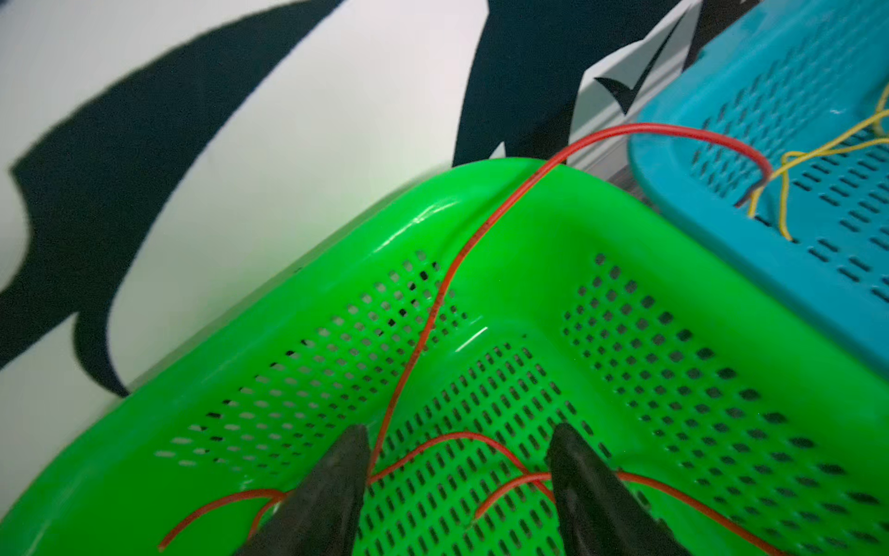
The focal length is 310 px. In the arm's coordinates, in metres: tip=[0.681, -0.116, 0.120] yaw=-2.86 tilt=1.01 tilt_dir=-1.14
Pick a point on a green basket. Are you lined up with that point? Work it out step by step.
Green basket: pixel (603, 329)
Where the gripper would land if lowered vertically: (487, 450)
Gap right in the image ~ 0.059 m
Gap up in the image ~ 0.043 m
Image right, in the arm's axes = (cos(yaw), sin(yaw)) = (cos(-2.86), sin(-2.86)) = (-0.961, -0.278)
Image up, in the arm's axes = (-sin(yaw), cos(yaw)) = (0.278, -0.961)
Move = gap right * image right + gap up * image up = 0.059 * (-0.961, -0.278) + 0.043 * (0.278, -0.961) = (-0.045, -0.058) m
Target = tip + move = (0.681, -0.116) + (-0.045, -0.058) = (0.636, -0.174) m
Length of the move = sqrt((-0.045)**2 + (-0.058)**2) = 0.073 m
Lined up (within 0.02 m)? 0.073 >= 0.02, so no
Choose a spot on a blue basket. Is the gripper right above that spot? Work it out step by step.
Blue basket: pixel (788, 78)
Where the gripper would land if lowered vertically: (487, 450)
Gap right in the image ~ 0.161 m
Gap up in the image ~ 0.144 m
Image right, in the arm's axes = (cos(yaw), sin(yaw)) = (cos(-2.86), sin(-2.86)) = (-0.961, -0.278)
Image up, in the arm's axes = (-sin(yaw), cos(yaw)) = (0.278, -0.961)
Move = gap right * image right + gap up * image up = 0.161 * (-0.961, -0.278) + 0.144 * (0.278, -0.961) = (-0.115, -0.183) m
Target = tip + move = (0.681, -0.116) + (-0.115, -0.183) = (0.566, -0.299) m
Length of the move = sqrt((-0.115)**2 + (-0.183)**2) = 0.216 m
Lined up (within 0.02 m)? 0.216 >= 0.02, so no
